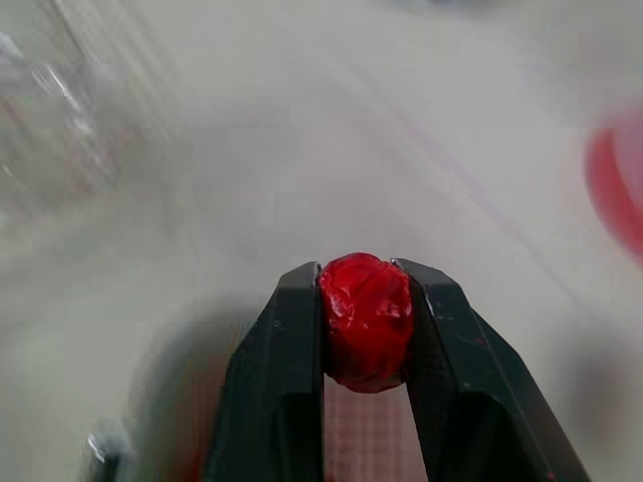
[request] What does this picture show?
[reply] Dark gripper jaws hold a small, shiny, rounded item above a pale surface, with blurry objects around the edges.
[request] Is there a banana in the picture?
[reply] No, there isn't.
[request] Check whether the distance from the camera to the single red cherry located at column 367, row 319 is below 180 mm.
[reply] Yes
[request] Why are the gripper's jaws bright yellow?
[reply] The jaws aren't yellow; they are dark, close to black.
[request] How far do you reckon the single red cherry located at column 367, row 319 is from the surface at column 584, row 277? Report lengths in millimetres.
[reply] 267 mm
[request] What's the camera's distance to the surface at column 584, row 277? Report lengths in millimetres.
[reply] 274 mm
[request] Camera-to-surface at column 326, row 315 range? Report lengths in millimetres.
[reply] 76 mm
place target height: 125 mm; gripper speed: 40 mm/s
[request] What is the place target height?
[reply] 125 mm
